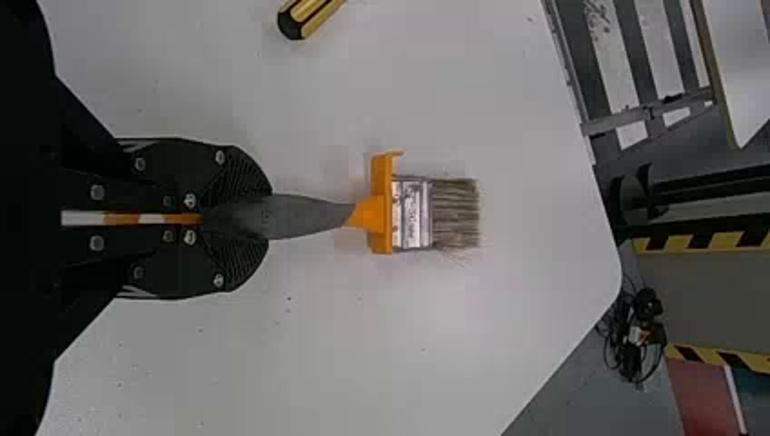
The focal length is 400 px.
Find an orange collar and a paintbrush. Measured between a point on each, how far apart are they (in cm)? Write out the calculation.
Orange collar: at (382, 213), depth ≈ 25.8 cm
Paintbrush: at (411, 213), depth ≈ 27.3 cm
Gap in the image plane ≈ 2.0 cm
Depth gap = 27.3 - 25.8 = 1.5 cm
Distance = √(gap in the image plane² + depth gap²) = √(2.0² + 1.5²) = 2.5 cm
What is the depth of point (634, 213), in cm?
218.0
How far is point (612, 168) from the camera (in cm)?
214.3
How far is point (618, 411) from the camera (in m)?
1.918
